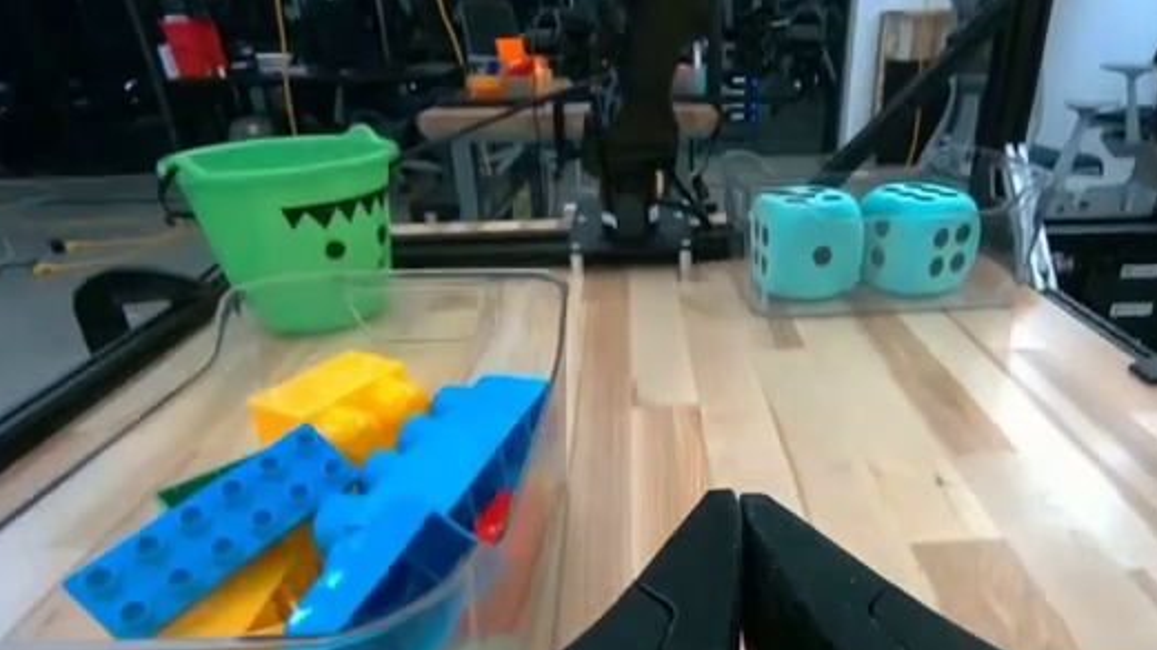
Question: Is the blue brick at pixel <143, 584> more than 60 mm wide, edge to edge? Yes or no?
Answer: No

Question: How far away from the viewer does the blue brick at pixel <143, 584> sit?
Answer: 245 mm

